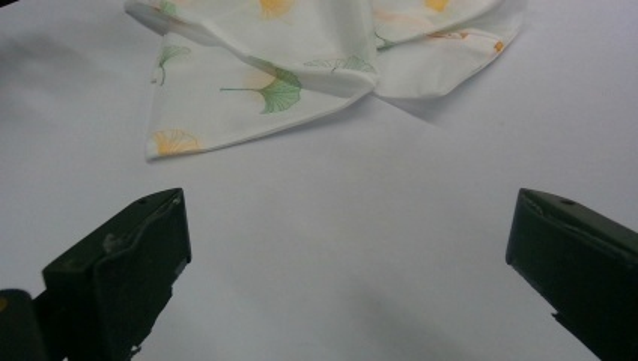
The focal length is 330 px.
In the actual world, the surface at <208, 53> is how far from the cloth at pixel <301, 60>? 8.5 cm
In this picture, how far from the camera is the cloth at pixel <301, 60>? 26.4 cm
does the camera sit more than 9.9 cm from the surface at <565, 116>
Yes or no? yes
I wonder if the surface at <94, 29> is further away from the camera than the surface at <599, 145>. Yes or no? yes
I want to know how far the surface at <208, 53> is from the camera. 28.2 cm
